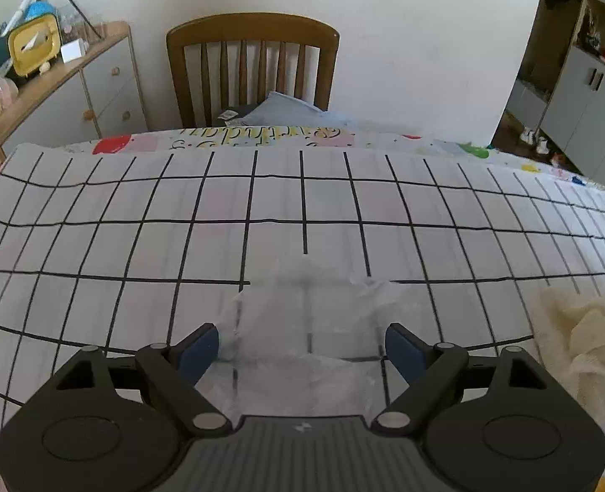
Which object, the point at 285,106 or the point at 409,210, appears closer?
the point at 409,210

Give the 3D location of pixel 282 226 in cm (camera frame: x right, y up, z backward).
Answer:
(-1.3, 1.3, -21.0)

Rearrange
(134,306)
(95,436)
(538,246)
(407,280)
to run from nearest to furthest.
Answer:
(95,436) < (134,306) < (407,280) < (538,246)

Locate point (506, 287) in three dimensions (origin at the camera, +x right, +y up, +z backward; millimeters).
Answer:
(145, -29, -189)

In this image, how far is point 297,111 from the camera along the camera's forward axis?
72.5cm

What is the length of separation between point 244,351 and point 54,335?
12.6 centimetres

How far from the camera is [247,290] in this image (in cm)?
17.8

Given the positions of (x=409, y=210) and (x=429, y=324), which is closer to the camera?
(x=429, y=324)

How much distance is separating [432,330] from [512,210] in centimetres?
16.3

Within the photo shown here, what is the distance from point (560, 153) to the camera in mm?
1726

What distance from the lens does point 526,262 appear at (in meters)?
0.204

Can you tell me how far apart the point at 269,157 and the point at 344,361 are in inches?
6.93

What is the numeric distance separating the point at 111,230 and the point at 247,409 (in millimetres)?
157

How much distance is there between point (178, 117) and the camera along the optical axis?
0.899 metres

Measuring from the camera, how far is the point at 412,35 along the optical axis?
750 millimetres

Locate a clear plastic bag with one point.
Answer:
(309, 334)

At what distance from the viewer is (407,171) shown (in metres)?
0.258

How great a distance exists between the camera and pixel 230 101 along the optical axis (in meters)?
0.841
